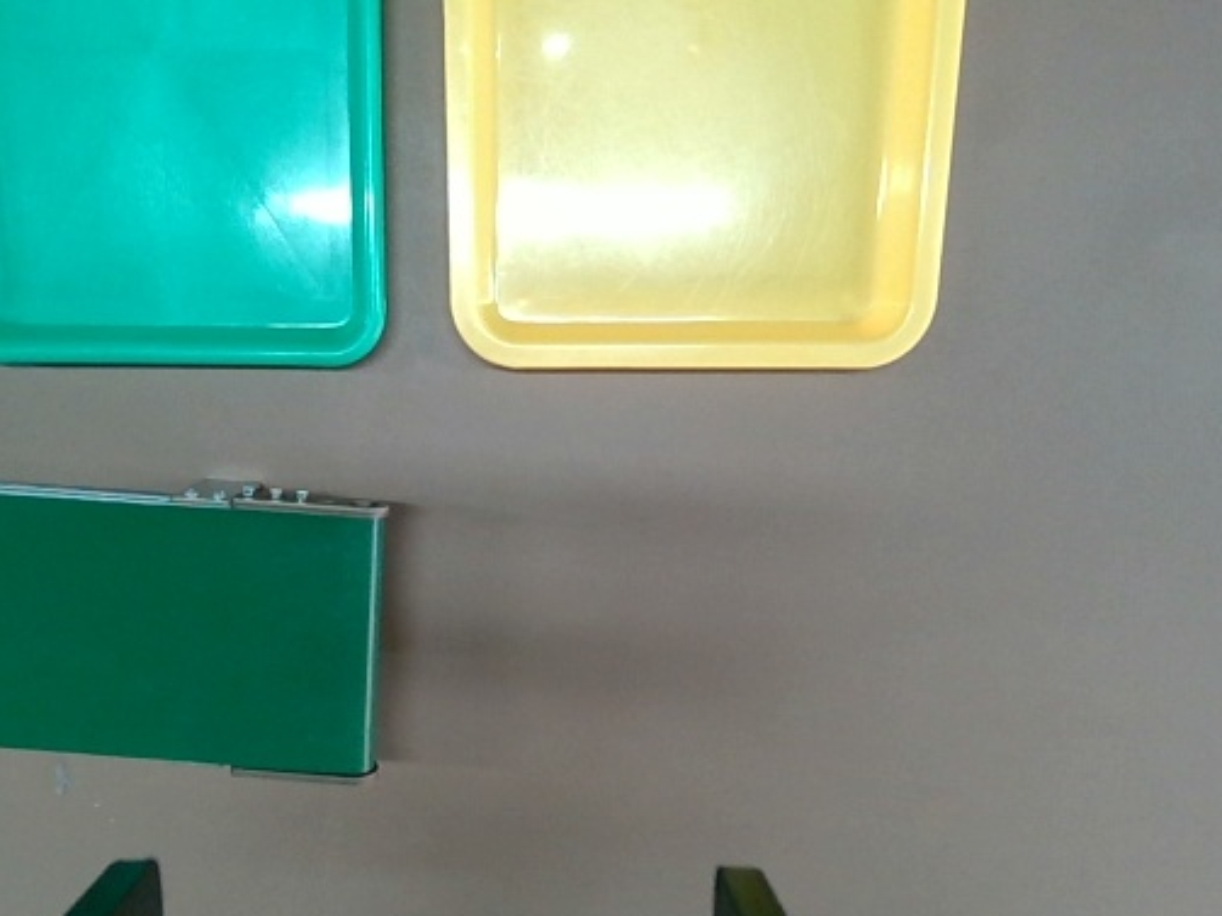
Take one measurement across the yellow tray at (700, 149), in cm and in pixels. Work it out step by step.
Real span: about 26.6 cm
Opposite edges: (450, 165), (948, 165)
Span in the image = 948 - 450 = 498 px
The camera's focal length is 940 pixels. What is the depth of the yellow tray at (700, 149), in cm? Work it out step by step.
Distance = focal length * real span / span in the image = 940 * 26.6 / 498 = 50.2 cm
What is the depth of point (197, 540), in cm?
50.4
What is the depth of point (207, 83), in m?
0.515
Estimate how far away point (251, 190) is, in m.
0.527
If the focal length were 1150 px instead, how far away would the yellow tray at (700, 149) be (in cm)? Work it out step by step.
Distance = focal length * real span / span in the image = 1150 * 26.6 / 498 = 61.4 cm
